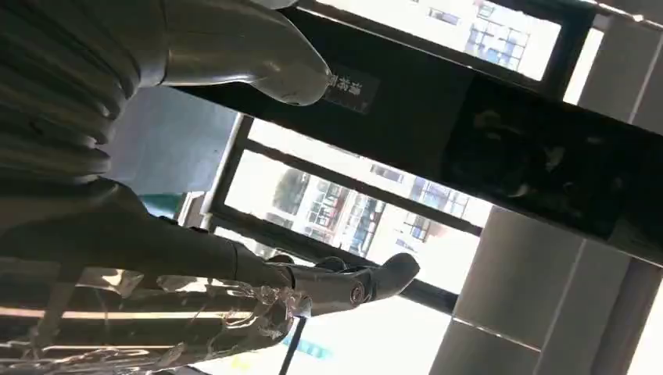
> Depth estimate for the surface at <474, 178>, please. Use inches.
The depth is 16.4 inches.
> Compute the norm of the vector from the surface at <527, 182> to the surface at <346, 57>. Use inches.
It comes to 10.6 inches.
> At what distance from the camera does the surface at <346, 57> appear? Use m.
Depth: 0.425 meters.
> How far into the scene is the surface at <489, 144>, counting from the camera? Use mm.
Approximately 413 millimeters.
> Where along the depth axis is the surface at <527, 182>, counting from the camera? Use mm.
Roughly 410 millimeters.
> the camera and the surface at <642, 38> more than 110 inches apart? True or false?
false
